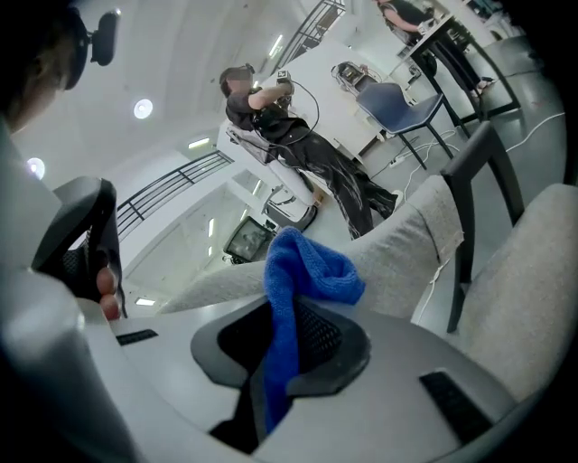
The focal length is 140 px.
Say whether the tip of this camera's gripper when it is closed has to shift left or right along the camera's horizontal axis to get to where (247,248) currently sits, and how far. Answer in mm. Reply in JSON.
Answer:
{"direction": "left", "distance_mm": 442}

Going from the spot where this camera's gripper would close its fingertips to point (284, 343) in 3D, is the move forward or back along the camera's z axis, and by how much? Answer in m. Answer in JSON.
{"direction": "back", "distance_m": 0.024}

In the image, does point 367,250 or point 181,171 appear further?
point 181,171

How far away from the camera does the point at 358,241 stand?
0.14 m

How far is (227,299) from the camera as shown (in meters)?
0.11

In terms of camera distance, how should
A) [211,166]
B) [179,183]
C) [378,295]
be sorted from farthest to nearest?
[211,166] > [179,183] > [378,295]

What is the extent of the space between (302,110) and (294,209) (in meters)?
2.15

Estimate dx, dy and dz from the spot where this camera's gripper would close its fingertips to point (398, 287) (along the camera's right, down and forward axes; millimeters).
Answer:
(135, 16, 19)

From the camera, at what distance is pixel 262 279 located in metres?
0.12

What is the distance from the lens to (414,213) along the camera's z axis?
117 millimetres

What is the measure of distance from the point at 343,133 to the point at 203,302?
327.9 cm

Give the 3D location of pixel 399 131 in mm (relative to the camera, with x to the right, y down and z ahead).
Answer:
(819, -704, 708)

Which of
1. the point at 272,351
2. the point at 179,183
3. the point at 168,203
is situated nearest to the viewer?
the point at 272,351

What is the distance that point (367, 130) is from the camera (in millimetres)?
2181

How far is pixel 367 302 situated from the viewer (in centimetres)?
11.9

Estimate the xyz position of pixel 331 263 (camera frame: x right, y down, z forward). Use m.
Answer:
(0.037, 0.030, 0.109)

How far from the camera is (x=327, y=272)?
0.10 m

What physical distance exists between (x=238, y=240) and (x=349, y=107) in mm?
3090

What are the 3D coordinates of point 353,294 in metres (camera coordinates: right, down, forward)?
(0.055, 0.056, 0.102)

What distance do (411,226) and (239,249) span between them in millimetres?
1503

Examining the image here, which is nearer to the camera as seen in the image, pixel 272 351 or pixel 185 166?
pixel 272 351

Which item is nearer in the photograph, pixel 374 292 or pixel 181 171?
pixel 374 292

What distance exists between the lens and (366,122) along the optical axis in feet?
6.63

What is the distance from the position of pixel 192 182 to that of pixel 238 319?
4.03 m

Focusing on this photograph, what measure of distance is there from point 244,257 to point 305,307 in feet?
5.02

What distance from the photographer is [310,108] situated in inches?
90.17

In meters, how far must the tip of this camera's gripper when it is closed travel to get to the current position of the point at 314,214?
2.88
